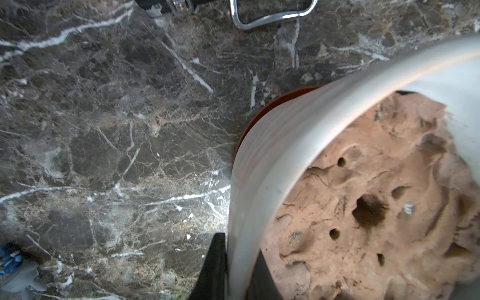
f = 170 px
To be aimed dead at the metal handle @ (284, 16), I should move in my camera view up.
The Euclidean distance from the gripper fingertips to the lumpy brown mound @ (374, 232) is 87 mm.
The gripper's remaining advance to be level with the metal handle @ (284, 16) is 182 mm.
